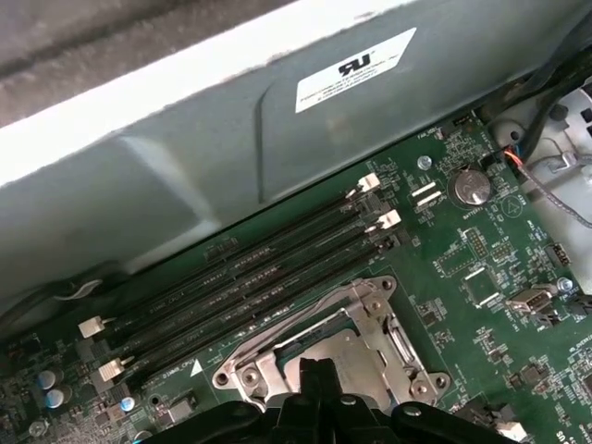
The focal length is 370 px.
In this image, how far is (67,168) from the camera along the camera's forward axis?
7.1 centimetres

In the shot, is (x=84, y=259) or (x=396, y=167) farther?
(x=396, y=167)

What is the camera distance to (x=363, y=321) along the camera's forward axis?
178mm

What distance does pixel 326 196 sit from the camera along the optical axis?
19.2 cm

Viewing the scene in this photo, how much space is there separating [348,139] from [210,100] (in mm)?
92

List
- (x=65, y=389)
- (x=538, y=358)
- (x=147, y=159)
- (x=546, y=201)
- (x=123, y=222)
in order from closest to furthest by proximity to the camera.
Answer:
1. (x=147, y=159)
2. (x=123, y=222)
3. (x=65, y=389)
4. (x=538, y=358)
5. (x=546, y=201)

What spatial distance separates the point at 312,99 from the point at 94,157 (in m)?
0.051

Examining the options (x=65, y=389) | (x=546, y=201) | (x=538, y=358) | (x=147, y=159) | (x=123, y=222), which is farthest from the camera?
(x=546, y=201)

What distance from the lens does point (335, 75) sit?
0.273 feet

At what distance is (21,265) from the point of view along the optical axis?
0.107 metres

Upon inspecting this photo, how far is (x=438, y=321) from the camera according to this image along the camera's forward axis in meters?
0.189

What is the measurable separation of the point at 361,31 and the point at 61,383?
0.191 metres

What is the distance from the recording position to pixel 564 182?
0.223 metres

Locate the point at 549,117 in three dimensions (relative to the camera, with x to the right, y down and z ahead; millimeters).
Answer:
(163, -71, 233)

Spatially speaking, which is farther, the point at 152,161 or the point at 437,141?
the point at 437,141

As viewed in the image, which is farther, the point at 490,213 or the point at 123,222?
the point at 490,213

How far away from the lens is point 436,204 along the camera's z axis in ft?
0.651

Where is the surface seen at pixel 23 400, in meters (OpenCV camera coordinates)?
(-0.126, 0.080, 0.167)

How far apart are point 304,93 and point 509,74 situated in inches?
6.25

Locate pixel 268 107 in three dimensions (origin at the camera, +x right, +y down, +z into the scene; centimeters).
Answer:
(-0.6, -2.7, 8.2)

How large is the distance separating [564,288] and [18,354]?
278mm

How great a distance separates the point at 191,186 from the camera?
4.29 inches

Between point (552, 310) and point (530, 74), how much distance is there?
0.406ft
